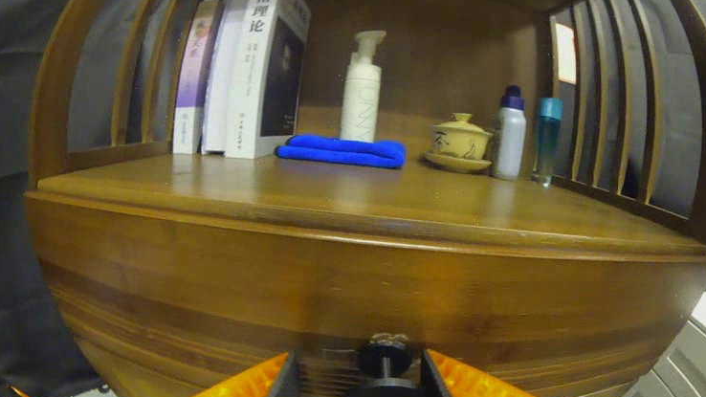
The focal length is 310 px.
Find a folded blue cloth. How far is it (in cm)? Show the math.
Position in the image: (342, 151)
Endpoints: (284, 144), (405, 156)
Size in pixels = √((405 - 284)² + (156 - 144)²) = 122 px
Actual size ≈ 13.2 cm
Depth = focal length × actual size / size in pixels = 310 × 13.2 / 122 = 33.5 cm
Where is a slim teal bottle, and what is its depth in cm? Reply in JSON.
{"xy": [546, 137], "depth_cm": 35.6}
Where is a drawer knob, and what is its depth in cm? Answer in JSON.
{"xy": [386, 389], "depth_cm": 11.1}
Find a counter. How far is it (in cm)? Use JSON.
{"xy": [311, 197], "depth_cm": 15.7}
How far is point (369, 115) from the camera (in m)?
0.351
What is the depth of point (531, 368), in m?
0.149
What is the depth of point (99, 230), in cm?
13.7
